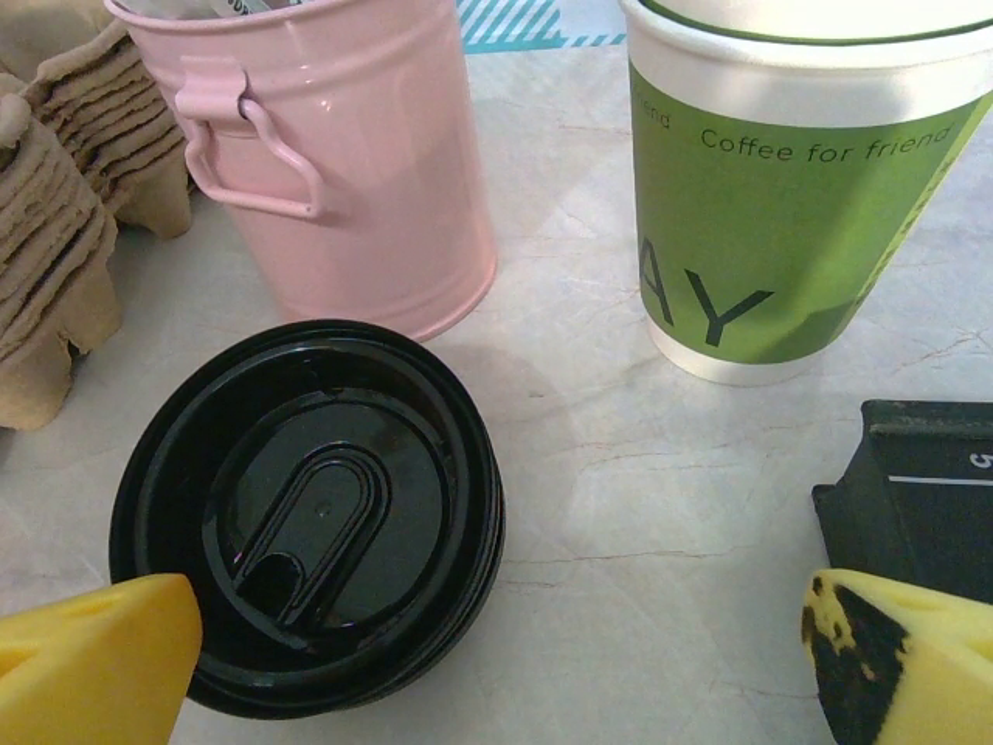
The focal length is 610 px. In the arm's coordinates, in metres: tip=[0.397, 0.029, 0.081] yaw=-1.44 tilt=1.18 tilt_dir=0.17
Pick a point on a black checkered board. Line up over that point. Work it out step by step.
Black checkered board: pixel (916, 483)
Where the gripper would land: (527, 712)
Offset right in the picture: about 0.086 m
Offset up in the picture: about 0.031 m
Picture right, in the arm's axes = (cos(yaw), sin(yaw)) = (cos(-1.44), sin(-1.44)) = (0.130, -0.991)
Picture up, in the arm's axes = (-sin(yaw), cos(yaw)) = (0.991, 0.130)
Move = offset right * picture right + offset up * picture up = 0.086 * (0.130, -0.991) + 0.031 * (0.991, 0.130) = (0.042, -0.081) m
New position = tip + move = (0.397, 0.029) + (0.042, -0.081) = (0.439, -0.052) m
Distance to move = sqrt(0.042^2 + (-0.081)^2) = 0.091 m
Lined up already (within 0.02 m)? 0.091 >= 0.02, so no
